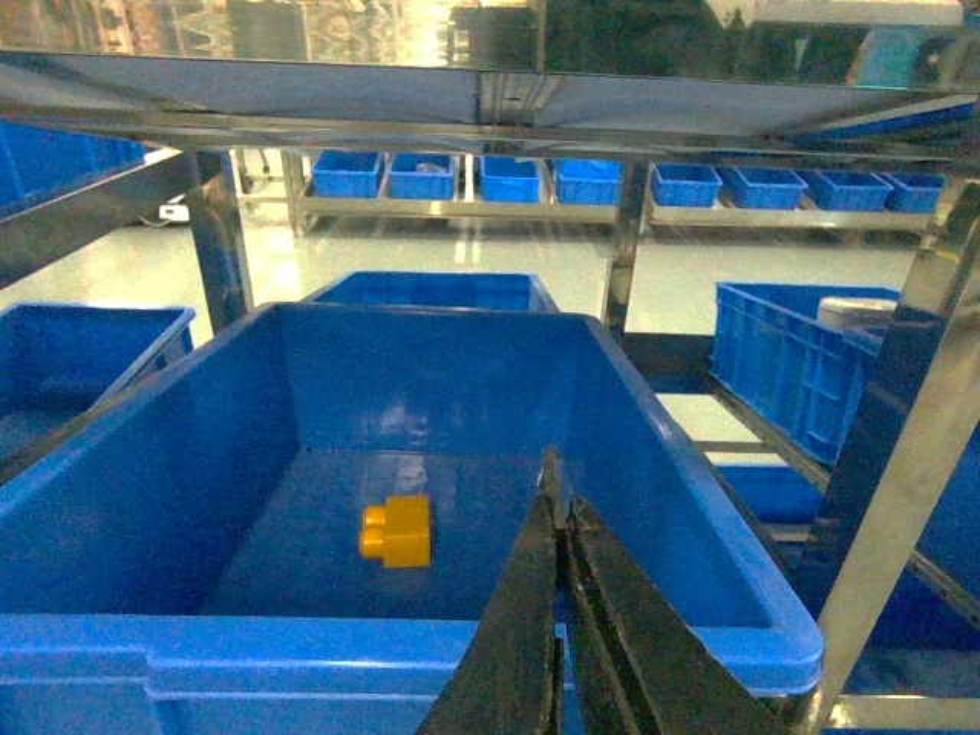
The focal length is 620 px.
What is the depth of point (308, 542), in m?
0.548
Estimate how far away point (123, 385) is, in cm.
94.2
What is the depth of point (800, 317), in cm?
79.3
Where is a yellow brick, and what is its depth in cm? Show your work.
Location: (395, 530)
Opposite edges: (360, 532), (431, 532)
Size in the image = 431 - 360 = 71 px
Physical size ~ 6.0 cm
Distance = focal length * physical size / size in the image = 620 * 6.0 / 71 = 52.4 cm
